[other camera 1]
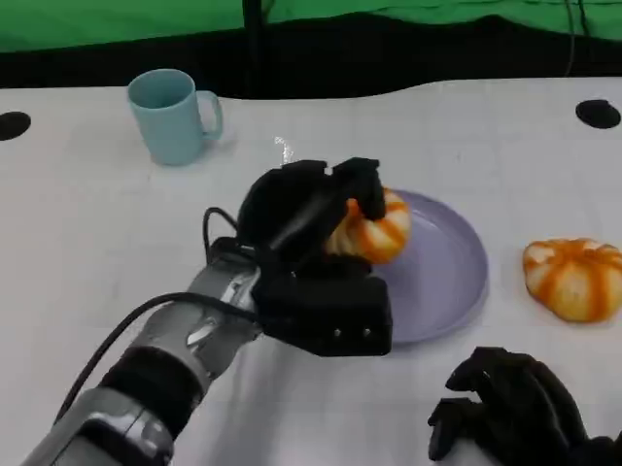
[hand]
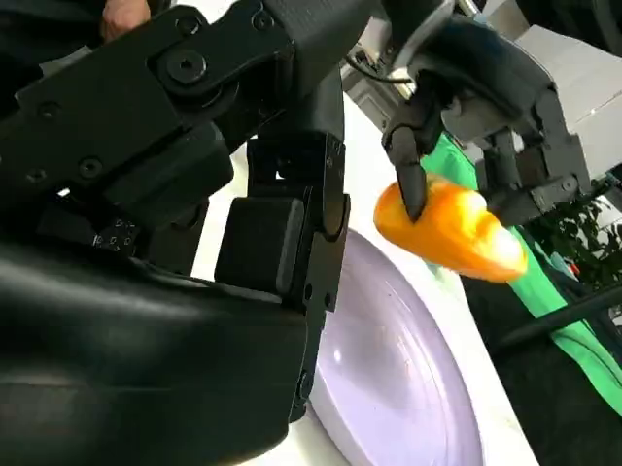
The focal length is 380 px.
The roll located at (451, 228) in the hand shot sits nineteen centimetres from the camera.
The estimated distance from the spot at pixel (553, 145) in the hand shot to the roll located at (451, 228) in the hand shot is six centimetres.
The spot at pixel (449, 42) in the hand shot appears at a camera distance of eighteen centimetres.
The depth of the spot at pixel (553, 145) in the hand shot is eighteen centimetres.
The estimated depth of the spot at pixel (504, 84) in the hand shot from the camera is seventeen centimetres.
